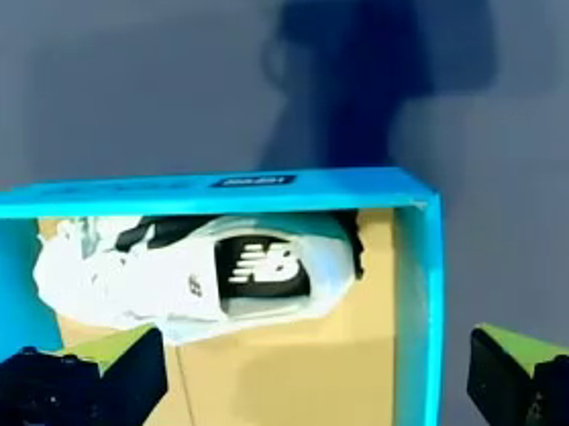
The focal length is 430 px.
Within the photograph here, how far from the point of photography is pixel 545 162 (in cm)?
33.5

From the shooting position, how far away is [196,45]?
1.160 feet

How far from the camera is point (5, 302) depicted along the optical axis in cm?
34.6

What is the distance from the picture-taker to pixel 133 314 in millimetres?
307

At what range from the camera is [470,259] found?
0.360 meters

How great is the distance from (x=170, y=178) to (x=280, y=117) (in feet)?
0.357

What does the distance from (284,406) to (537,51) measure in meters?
0.415

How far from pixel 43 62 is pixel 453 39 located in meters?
0.398

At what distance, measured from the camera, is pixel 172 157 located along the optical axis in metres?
0.375

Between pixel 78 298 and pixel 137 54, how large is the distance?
0.222 meters

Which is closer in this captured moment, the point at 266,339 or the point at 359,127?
the point at 359,127

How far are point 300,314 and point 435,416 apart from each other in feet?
0.377

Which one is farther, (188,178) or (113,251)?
(188,178)

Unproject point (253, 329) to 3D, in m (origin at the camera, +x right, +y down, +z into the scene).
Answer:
(-0.029, 0.109, 0.392)

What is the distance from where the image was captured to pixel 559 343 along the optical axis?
36.5 cm

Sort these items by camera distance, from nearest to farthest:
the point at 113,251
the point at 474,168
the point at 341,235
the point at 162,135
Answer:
1. the point at 341,235
2. the point at 113,251
3. the point at 474,168
4. the point at 162,135

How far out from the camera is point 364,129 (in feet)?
1.149

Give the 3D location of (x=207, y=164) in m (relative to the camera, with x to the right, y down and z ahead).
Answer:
(-0.068, -0.042, 0.372)

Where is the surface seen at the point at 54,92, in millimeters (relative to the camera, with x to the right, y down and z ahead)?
(-235, -114, 379)

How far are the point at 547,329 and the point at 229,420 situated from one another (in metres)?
0.338

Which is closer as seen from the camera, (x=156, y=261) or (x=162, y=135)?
(x=156, y=261)

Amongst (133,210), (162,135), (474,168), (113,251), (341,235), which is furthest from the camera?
(162,135)

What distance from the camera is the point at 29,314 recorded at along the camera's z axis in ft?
1.249
